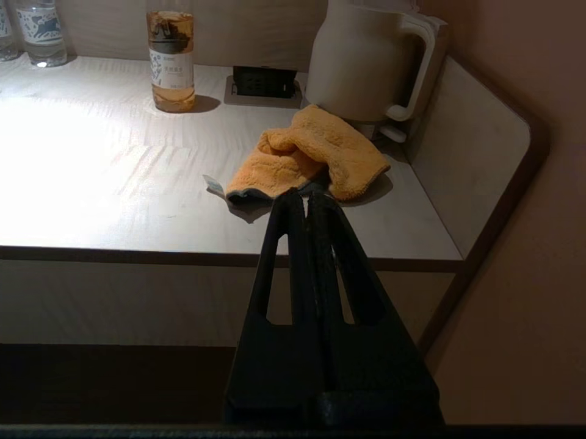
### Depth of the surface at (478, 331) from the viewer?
around 17.2in

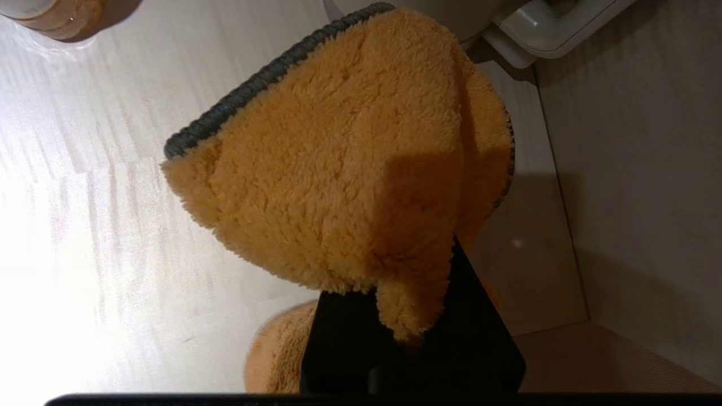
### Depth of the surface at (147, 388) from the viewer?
around 11.5in

